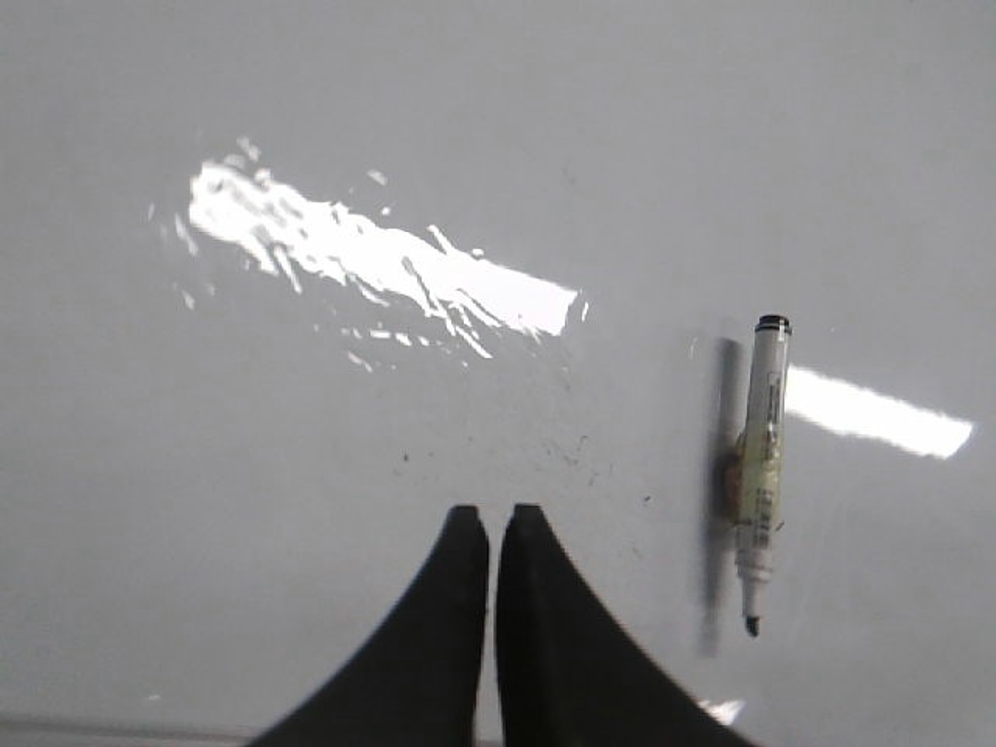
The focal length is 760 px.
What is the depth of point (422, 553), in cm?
25.7
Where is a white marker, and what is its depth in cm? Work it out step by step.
Location: (758, 498)
Opposite edges: (751, 634), (769, 315)
Size in pixels = √((769 − 751)² + (634 − 315)²) = 320 px
True size ≈ 13.4 cm
Depth = focal length × true size / size in pixels = 760 × 13.4 / 320 = 31.8 cm
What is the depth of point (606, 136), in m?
0.336
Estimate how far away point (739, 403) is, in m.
0.348
